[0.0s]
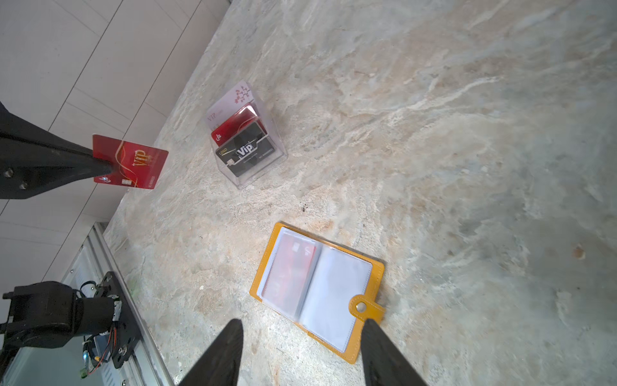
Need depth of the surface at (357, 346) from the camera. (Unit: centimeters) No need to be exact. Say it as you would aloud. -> twenty-three centimetres
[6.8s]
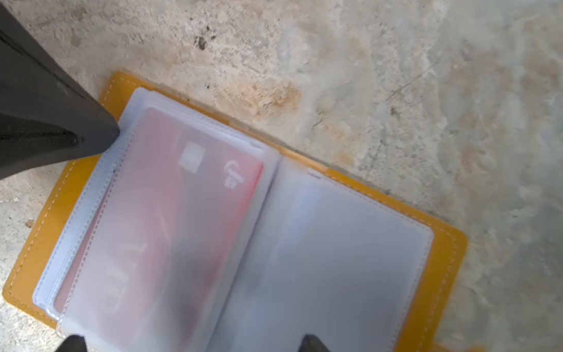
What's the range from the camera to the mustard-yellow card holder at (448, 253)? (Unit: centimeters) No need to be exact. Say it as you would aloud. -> sixteen centimetres
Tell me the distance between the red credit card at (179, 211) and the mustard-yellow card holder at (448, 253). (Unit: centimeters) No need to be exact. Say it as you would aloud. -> eleven centimetres
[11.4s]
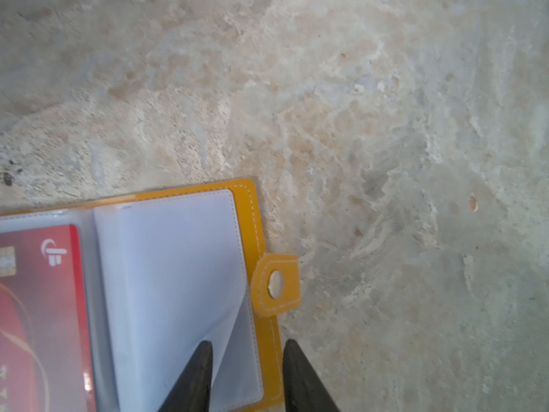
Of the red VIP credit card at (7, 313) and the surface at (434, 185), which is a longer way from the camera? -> the surface at (434, 185)
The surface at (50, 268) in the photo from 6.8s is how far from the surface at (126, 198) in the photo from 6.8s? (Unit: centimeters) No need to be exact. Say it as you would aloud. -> four centimetres
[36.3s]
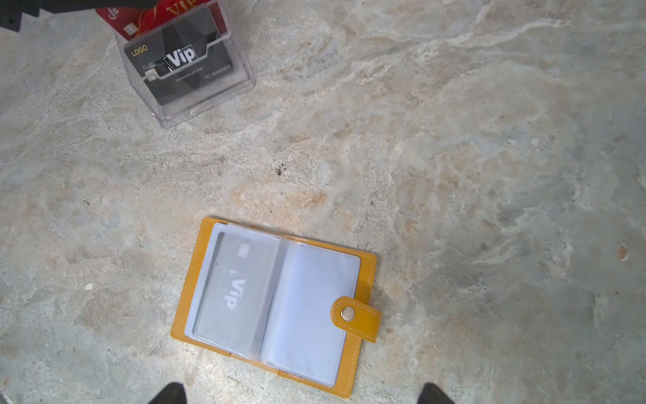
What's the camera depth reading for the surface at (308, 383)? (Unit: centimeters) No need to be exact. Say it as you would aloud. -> twenty-one centimetres
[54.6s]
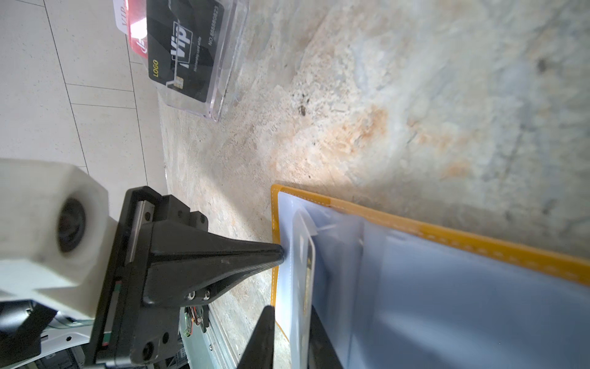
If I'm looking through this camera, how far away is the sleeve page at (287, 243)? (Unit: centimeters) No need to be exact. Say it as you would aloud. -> fourteen centimetres
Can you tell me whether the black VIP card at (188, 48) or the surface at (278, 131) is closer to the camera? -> the surface at (278, 131)
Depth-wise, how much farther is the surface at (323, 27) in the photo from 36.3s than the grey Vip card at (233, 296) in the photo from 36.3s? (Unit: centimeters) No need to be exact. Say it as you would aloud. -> eight centimetres
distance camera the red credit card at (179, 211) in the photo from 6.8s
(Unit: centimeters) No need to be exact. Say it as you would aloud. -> thirteen centimetres
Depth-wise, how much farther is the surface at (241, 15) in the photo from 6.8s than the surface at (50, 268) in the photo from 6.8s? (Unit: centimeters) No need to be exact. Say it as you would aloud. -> three centimetres
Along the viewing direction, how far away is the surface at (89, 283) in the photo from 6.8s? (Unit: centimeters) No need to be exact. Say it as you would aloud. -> twelve centimetres
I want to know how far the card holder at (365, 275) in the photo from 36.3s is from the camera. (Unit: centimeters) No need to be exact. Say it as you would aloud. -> twenty-three centimetres
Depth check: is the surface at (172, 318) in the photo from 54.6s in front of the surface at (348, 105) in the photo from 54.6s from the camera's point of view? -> nope
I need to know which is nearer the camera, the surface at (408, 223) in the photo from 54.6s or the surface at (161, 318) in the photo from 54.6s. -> the surface at (408, 223) in the photo from 54.6s
